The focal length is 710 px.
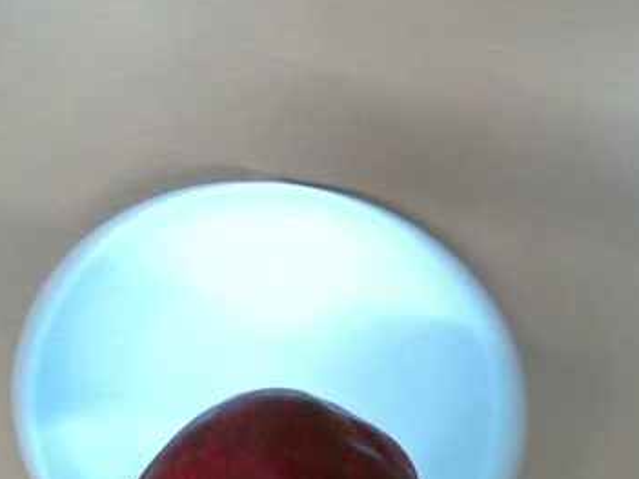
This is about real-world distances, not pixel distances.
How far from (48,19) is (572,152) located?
20.5 cm

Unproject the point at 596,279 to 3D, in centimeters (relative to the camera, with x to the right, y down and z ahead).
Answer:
(11.4, 1.7, 28.9)

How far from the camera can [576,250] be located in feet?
0.938

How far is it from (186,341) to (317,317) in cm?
5.6

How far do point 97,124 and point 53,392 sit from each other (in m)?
0.111

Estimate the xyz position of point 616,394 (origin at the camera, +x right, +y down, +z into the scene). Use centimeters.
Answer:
(12.9, 6.7, 30.0)

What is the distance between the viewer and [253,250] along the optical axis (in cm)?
28.2

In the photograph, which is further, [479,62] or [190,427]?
[479,62]

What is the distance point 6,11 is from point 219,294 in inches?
5.23

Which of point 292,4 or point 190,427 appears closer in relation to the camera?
point 190,427

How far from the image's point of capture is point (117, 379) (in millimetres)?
296

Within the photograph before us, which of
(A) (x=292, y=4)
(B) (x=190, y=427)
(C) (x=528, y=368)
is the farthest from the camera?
(C) (x=528, y=368)

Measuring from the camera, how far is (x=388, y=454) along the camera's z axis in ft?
0.497

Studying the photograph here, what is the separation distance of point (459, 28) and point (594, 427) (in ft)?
0.586

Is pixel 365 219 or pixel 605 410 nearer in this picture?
pixel 365 219

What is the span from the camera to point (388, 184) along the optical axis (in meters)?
0.281

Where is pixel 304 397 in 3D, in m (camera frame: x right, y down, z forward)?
(-0.003, 0.036, 0.157)

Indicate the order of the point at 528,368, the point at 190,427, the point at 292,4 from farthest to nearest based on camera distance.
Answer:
the point at 528,368, the point at 292,4, the point at 190,427

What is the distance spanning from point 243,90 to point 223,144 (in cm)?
2.2

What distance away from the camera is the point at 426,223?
0.284 metres

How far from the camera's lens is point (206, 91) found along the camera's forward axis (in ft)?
0.899

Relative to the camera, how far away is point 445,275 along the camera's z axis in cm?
27.4

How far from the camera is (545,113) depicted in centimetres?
27.4
